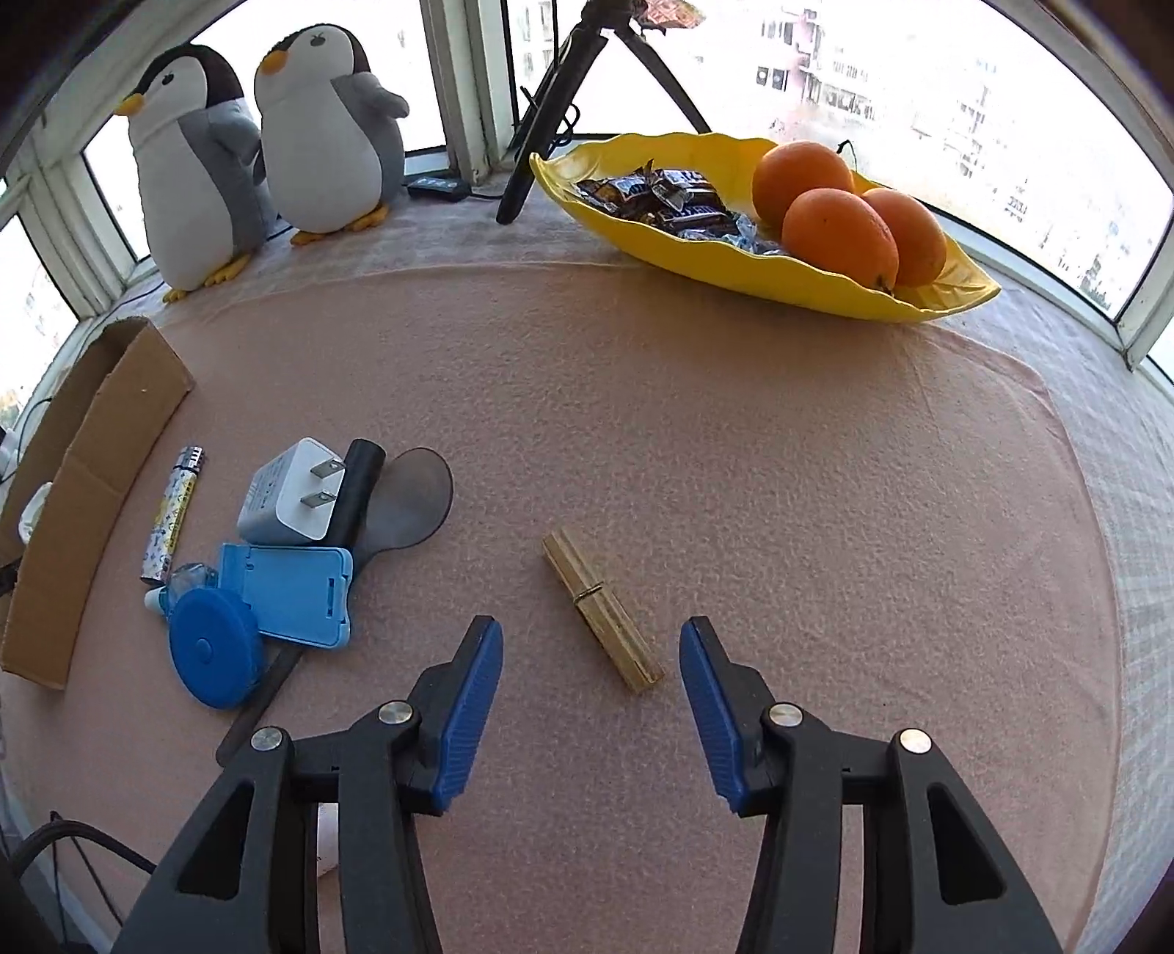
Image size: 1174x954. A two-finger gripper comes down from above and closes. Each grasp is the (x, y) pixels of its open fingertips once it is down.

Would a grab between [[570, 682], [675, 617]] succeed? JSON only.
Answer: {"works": true}

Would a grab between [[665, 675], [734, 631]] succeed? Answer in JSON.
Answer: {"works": false, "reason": "finger_hits_object"}

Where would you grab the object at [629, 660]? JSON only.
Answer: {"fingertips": [[554, 640], [643, 586]]}

